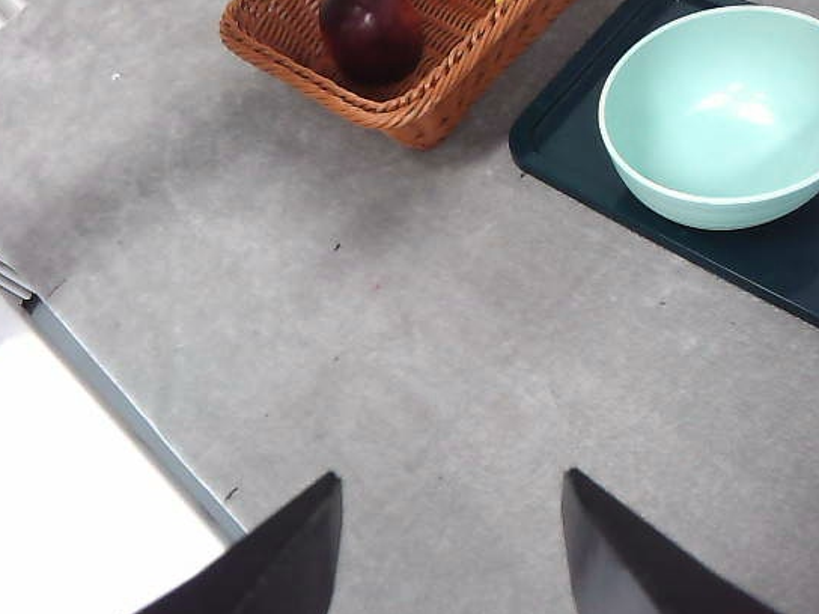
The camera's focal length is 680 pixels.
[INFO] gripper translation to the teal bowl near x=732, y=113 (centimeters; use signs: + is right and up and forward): 15.5, 4.8, 28.8
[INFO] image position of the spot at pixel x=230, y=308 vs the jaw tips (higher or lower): higher
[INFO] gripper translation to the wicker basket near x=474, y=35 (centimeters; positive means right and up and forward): 1.5, 8.8, 31.3
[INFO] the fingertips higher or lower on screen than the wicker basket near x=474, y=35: lower
